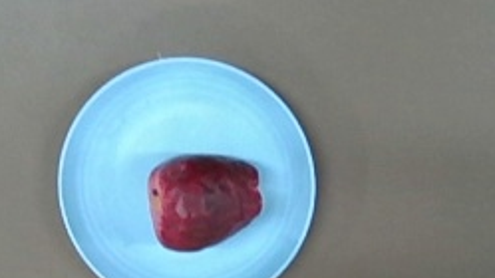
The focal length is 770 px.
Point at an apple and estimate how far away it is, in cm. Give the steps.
Pixel: (203, 195)
Edges: (150, 203), (261, 203)
Apparent span = 261 − 150 = 111 px
True span ≈ 8.3 cm
Depth = focal length × true span ÷ apparent span = 770 × 8.3 ÷ 111 = 57.6 cm
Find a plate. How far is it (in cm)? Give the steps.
Pixel: (164, 110)
Edges: (58, 185), (315, 185)
Apparent span = 315 − 58 = 257 px
True span ≈ 20.0 cm
Depth = focal length × true span ÷ apparent span = 770 × 20.0 ÷ 257 = 59.9 cm
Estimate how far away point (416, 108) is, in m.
0.599
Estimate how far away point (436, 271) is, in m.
0.625
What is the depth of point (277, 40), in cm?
59.3
